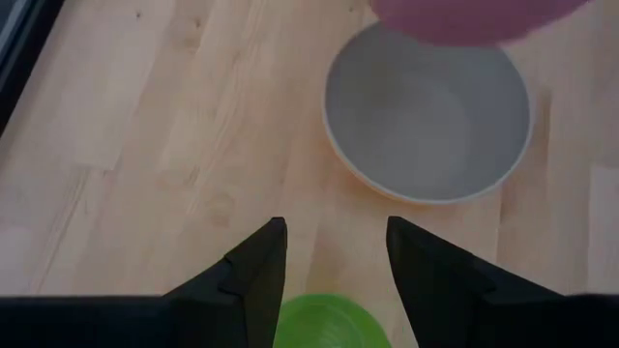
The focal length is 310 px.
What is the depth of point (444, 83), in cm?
32.2
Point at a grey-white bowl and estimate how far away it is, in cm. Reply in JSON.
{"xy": [428, 120], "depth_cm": 32.0}
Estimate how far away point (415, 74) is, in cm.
32.2
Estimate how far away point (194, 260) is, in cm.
30.1
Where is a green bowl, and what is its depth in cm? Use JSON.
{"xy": [325, 322], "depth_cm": 28.8}
